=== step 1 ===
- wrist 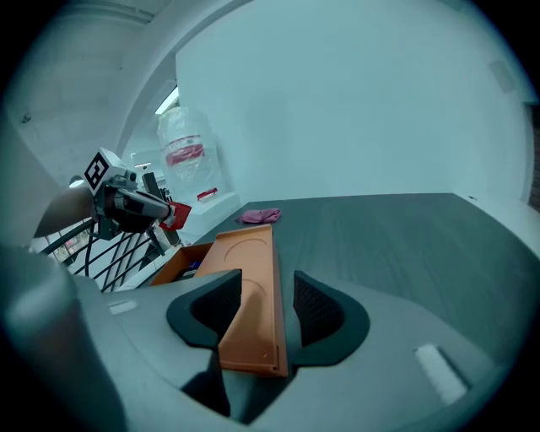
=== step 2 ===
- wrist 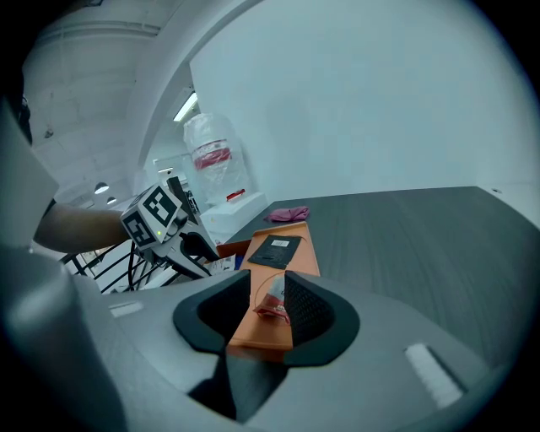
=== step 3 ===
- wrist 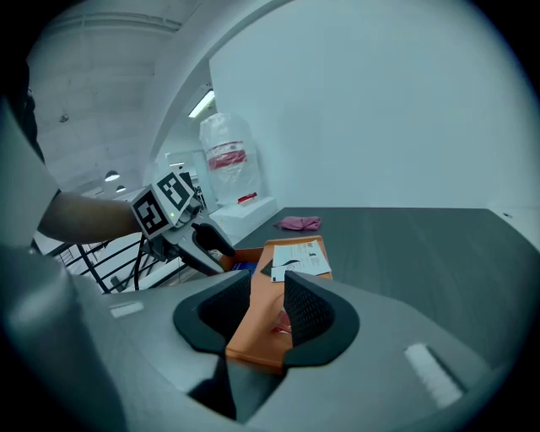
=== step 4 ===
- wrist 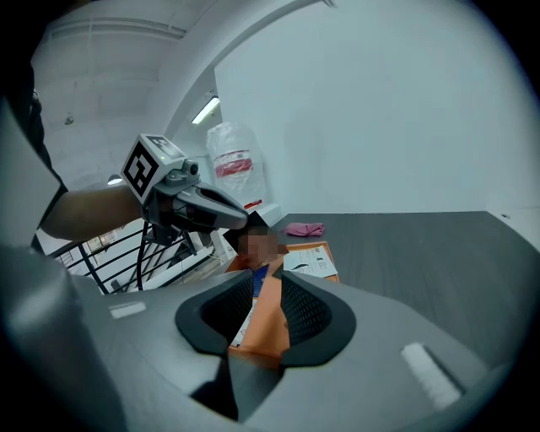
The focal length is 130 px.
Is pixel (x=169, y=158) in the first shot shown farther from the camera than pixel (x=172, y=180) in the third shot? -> Yes.
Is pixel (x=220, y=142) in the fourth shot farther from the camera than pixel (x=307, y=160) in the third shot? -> No.
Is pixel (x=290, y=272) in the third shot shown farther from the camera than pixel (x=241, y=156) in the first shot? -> No.
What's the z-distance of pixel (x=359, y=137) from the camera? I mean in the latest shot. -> 437 millimetres.
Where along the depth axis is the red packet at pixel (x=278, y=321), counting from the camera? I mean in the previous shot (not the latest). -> 127 millimetres.
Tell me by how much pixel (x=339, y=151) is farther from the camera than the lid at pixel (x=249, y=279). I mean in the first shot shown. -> 314 millimetres.
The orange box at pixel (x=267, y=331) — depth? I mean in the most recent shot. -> 131 millimetres.
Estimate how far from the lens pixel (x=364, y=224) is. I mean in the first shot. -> 318 millimetres.
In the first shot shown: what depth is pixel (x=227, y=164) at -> 686 millimetres.
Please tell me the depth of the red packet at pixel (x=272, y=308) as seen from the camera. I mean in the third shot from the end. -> 128 millimetres.
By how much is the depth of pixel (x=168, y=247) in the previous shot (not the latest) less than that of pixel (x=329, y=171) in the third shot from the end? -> 385 millimetres.
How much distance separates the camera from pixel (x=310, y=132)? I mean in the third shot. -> 520 millimetres.
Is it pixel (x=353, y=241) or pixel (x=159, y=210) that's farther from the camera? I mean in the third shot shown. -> Pixel (x=353, y=241).
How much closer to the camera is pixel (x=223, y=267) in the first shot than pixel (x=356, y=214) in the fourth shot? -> 358 millimetres.
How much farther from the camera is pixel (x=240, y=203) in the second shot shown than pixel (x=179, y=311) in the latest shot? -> 537 millimetres.
